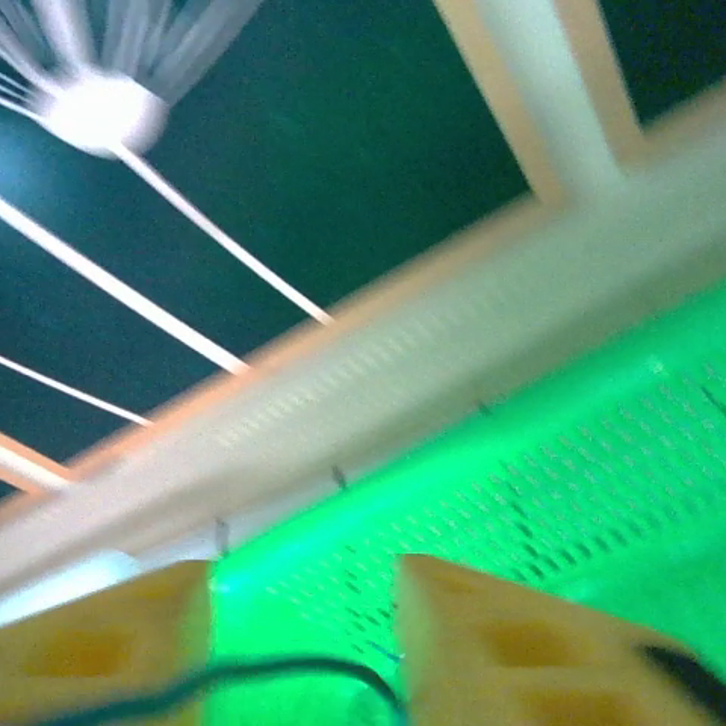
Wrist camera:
1. Operator question: is the green perforated plastic basket located at (x=611, y=490) on the right of the gripper?
yes
2. how much further does the gripper need to advance to be level with the green perforated plastic basket located at (x=611, y=490)
About 112 mm, forward only.
